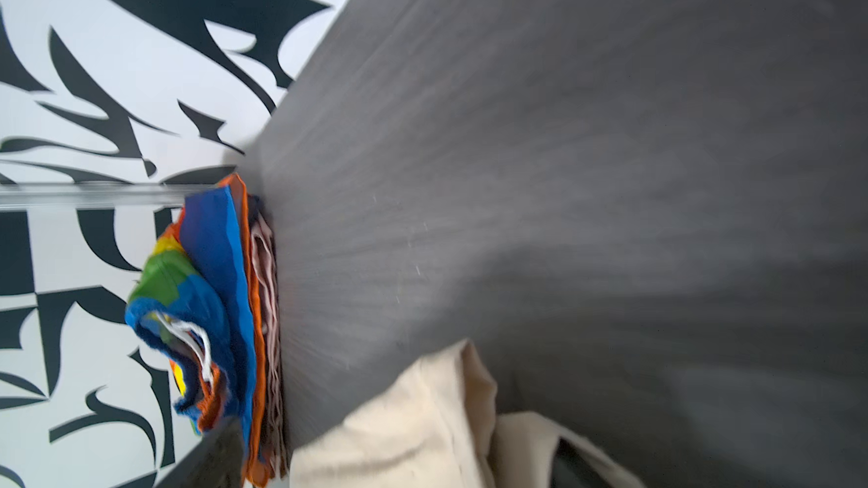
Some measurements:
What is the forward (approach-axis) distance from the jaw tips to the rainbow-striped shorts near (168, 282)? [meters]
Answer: Close to 0.254 meters.
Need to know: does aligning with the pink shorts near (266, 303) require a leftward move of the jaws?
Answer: yes
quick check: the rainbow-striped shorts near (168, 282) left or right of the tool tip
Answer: Left, I think.
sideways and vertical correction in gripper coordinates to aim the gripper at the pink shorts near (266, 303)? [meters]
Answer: To center the pink shorts near (266, 303) on the tool axis, the gripper moves 0.130 meters to the left and 0.135 meters down.
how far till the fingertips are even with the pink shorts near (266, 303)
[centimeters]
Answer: Close to 24.0 centimeters.
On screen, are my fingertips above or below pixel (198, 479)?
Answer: The fingertips appear above pixel (198, 479) in the picture.
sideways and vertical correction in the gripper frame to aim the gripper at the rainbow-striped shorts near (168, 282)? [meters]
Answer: Go 0.242 meters to the left and 0.119 meters down.
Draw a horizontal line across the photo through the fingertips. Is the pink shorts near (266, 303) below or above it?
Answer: In the photo, the pink shorts near (266, 303) is above the fingertips.
